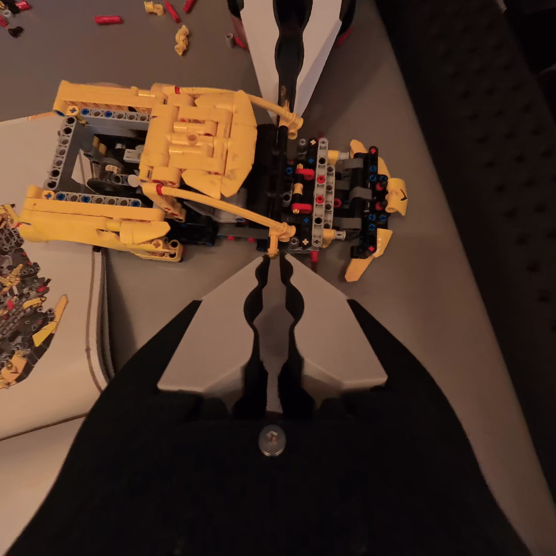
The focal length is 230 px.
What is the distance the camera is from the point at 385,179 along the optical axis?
0.558 ft

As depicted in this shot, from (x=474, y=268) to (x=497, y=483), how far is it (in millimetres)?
152

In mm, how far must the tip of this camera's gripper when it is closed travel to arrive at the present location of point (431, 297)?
128

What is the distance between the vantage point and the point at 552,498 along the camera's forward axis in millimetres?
159

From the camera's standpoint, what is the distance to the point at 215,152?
5.15 inches

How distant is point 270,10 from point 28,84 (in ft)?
0.779

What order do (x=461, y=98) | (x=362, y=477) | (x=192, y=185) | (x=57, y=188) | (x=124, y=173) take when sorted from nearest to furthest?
(x=362, y=477) < (x=192, y=185) < (x=57, y=188) < (x=124, y=173) < (x=461, y=98)

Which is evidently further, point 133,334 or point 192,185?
point 133,334

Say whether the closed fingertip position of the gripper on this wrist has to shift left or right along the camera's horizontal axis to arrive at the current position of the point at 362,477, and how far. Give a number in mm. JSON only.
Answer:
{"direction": "right", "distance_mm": 16}

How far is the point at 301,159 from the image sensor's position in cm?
18.4

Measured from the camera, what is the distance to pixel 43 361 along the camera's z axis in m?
0.152

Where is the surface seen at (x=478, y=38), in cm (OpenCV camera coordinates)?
(17.7, -21.1, 20.5)

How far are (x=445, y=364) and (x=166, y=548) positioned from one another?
0.655 ft

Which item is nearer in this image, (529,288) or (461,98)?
(529,288)

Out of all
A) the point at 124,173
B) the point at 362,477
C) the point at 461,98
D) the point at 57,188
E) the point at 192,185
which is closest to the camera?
the point at 362,477

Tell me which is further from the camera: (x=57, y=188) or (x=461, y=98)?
(x=461, y=98)

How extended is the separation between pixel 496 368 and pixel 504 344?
0.064 feet

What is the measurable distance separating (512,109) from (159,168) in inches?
10.89

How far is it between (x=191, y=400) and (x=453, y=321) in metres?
0.198

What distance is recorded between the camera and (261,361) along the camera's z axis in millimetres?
171

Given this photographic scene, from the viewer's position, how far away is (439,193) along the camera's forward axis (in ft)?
0.657

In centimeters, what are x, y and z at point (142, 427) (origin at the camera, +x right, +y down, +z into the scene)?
(-3.2, 3.5, 5.5)

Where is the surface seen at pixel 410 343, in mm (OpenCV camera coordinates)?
(101, 49, 177)

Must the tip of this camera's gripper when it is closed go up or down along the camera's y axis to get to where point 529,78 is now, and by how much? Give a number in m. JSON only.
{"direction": "up", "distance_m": 0.154}

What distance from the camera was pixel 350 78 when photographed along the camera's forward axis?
8.70 inches

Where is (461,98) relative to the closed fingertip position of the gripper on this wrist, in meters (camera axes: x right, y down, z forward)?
(0.153, -0.135, 0.041)

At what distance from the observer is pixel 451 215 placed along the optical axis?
19.7 centimetres
